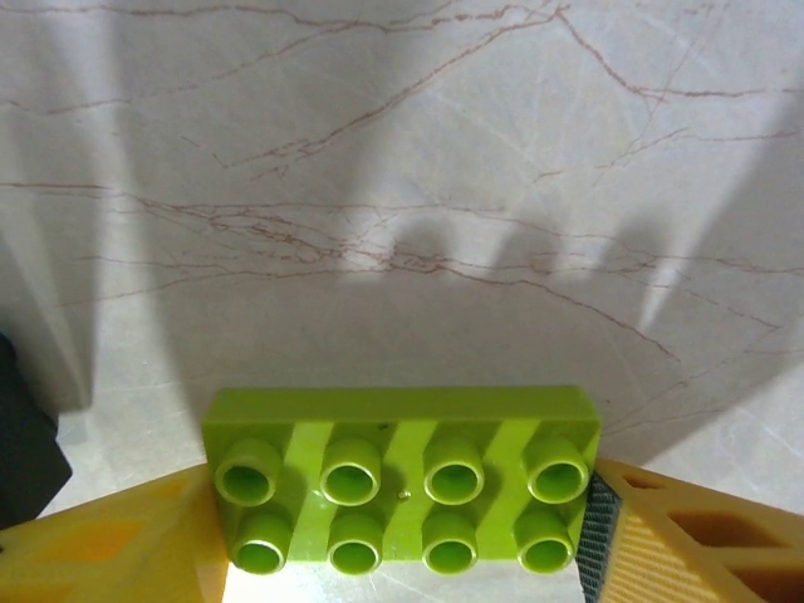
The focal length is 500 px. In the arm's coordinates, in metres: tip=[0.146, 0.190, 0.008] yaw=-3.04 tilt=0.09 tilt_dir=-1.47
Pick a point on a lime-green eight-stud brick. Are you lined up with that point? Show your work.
Lime-green eight-stud brick: pixel (402, 434)
Where the gripper would land: (404, 489)
Gap right in the picture ≈ 0.000 m
Gap up in the picture ≈ 0.018 m
Picture right, in the arm's axes = (cos(yaw), sin(yaw)) = (cos(-3.04), sin(-3.04)) = (-0.995, -0.101)
Picture up, in the arm's axes = (-sin(yaw), cos(yaw)) = (0.101, -0.995)
Move = gap right * picture right + gap up * picture up = 0.000 * (-0.995, -0.101) + 0.018 * (0.101, -0.995) = (0.002, -0.018) m
Goal = tip + move = (0.146, 0.190) + (0.002, -0.018) = (0.148, 0.172) m
Length of the move = sqrt(0.002^2 + (-0.018)^2) = 0.018 m
Lined up (within 0.02 m)? 0.018 < 0.02, so yes
